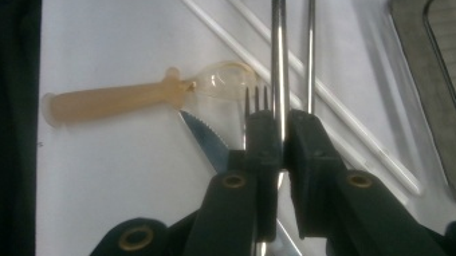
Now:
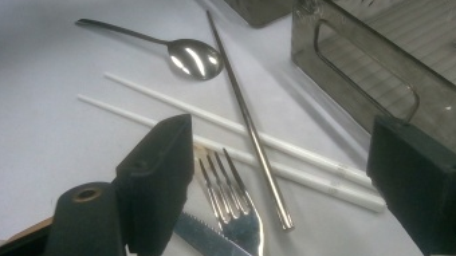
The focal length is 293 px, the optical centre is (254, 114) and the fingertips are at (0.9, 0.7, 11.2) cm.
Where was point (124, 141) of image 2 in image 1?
[176, 30]
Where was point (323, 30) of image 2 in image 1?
out of view
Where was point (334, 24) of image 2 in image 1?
out of view
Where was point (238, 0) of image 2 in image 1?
out of view
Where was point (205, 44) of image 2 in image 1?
out of view
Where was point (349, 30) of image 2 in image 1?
out of view
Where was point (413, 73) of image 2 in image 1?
out of view
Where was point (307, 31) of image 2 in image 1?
out of view
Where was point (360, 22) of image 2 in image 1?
out of view
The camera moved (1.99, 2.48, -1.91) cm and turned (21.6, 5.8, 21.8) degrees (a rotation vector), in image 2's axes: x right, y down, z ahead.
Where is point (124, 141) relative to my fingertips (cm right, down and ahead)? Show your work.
Match in image 1: (176, 30)
Lens distortion: small
With the camera's turn undone = (176, 30) rotated by (-21.6, -5.8, -21.8) degrees = (140, 181)
Disparity in y = 181 - 141 = 40 px
Pixels from centre = 181 - 114 = 67 px
Depth = (focal length * move down - pixels from centre * move ahead) / disparity = (293 * 2.48 - 67 * (-1.91)) / 40 = (726.64 - (-127.97)) / 40 = 854.61 / 40 = 21.4 cm
Right of the camera = (x - centre x) * depth / focal length = (124 - 254) * 21.4 / 293 = -9.5 cm
Down from the camera = (y - centre y) * depth / focal length = (141 - 114) * 21.4 / 293 = 2.0 cm
Offset = (right, down, depth) - fingertips = (-9.5, 2.0, 21.4) - (0.9, 0.7, 11.2) = (-10.4, 1.3, 10.2) cm
Would closing now pinch that exact spot? no
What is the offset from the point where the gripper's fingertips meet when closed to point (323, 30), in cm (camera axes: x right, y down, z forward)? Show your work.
Match in image 1: out of view, so can't triangulate
Depth by eye: about 20.4 cm
Right of the camera = (x - centre x) * depth / focal length = (323 - 254) * 20.4 / 293 = 4.8 cm
Down from the camera = (y - centre y) * depth / focal length = (30 - 114) * 20.4 / 293 = -5.8 cm
Offset = (right, down, depth) - fingertips = (4.8, -5.8, 20.4) - (0.9, 0.7, 11.2) = (3.9, -6.5, 9.2) cm
Would closing now pinch that exact spot? no
